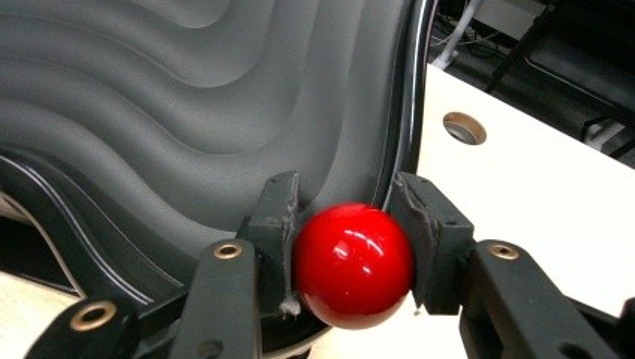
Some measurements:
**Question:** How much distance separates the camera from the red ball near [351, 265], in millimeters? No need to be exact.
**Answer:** 81 millimeters from the camera.

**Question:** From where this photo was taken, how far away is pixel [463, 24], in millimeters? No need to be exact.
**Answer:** Close to 1429 millimeters.

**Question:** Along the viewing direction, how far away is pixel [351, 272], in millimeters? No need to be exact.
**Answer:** It's roughly 81 millimeters from the lens.

